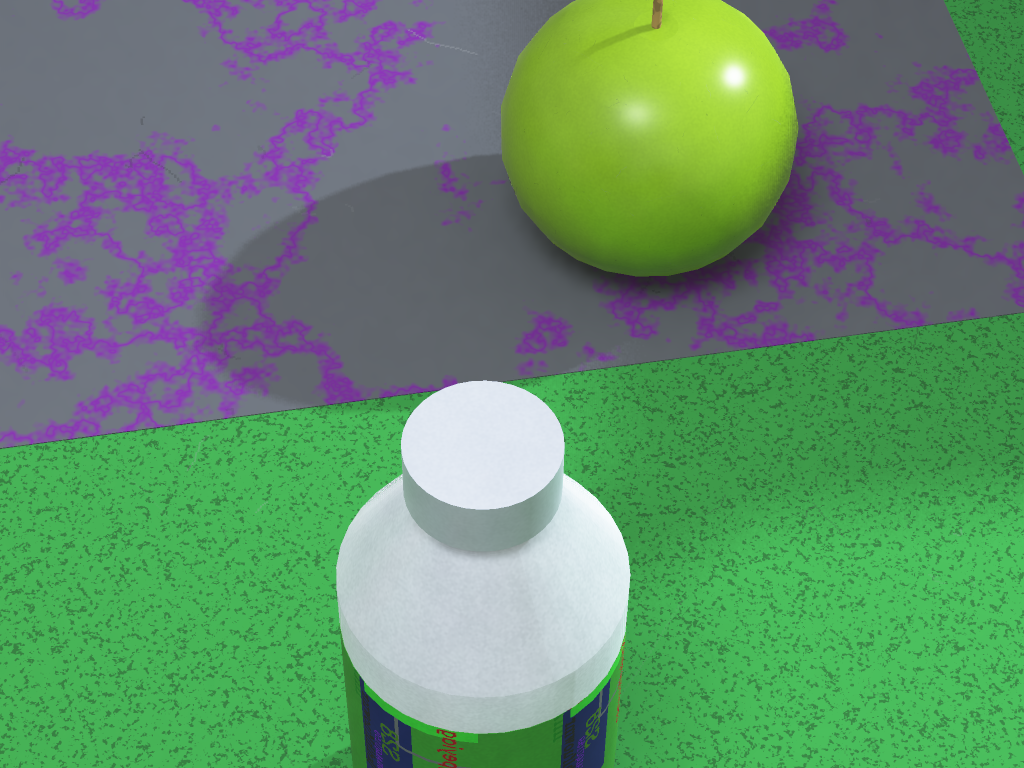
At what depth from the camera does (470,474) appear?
0.40m

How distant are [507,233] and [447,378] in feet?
0.18

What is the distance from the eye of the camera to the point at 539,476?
0.40 m

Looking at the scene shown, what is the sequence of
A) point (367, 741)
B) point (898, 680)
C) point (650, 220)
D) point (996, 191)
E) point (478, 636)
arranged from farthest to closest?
1. point (996, 191)
2. point (650, 220)
3. point (898, 680)
4. point (367, 741)
5. point (478, 636)

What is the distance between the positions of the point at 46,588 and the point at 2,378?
0.07 meters

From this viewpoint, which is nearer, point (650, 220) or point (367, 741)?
point (367, 741)

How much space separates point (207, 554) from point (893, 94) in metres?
0.25

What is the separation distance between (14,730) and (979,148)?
320mm

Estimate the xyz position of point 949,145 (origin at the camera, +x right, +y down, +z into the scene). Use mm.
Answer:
(128, -70, 646)

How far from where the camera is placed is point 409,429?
16.02 inches

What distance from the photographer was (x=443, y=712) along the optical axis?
1.391ft

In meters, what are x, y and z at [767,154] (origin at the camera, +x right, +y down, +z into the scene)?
(0.066, -0.059, 0.570)

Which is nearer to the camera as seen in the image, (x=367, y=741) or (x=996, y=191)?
(x=367, y=741)

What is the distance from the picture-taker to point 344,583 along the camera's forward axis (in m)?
0.43

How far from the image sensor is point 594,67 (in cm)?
56.3

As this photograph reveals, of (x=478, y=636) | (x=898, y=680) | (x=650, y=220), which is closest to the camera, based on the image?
(x=478, y=636)

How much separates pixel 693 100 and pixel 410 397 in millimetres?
108

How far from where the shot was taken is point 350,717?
46.2 centimetres

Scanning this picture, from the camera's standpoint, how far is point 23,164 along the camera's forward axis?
0.64 m

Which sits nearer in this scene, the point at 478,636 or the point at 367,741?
the point at 478,636

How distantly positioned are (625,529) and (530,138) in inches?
4.11

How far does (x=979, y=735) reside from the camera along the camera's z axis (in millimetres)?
520

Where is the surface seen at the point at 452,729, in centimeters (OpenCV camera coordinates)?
(-1.2, 6.7, 42.8)
